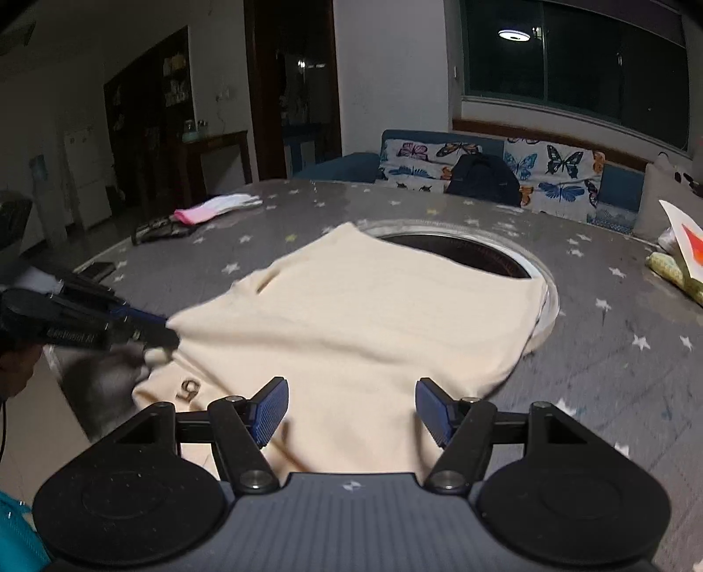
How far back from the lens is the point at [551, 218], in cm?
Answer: 52.9
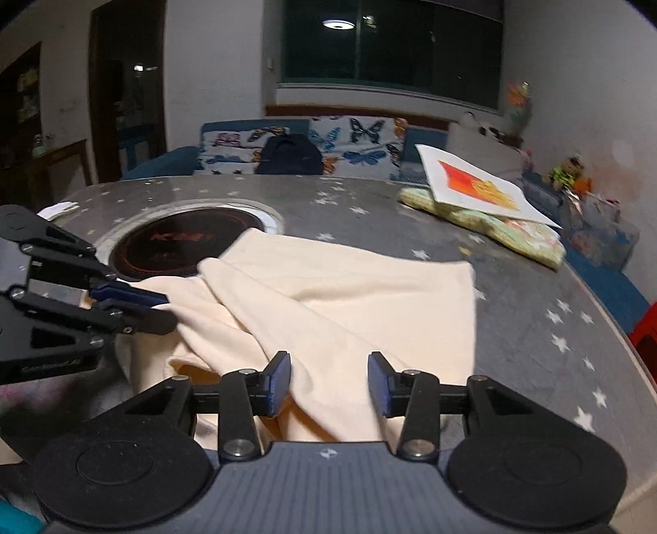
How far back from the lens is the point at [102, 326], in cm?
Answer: 13.0
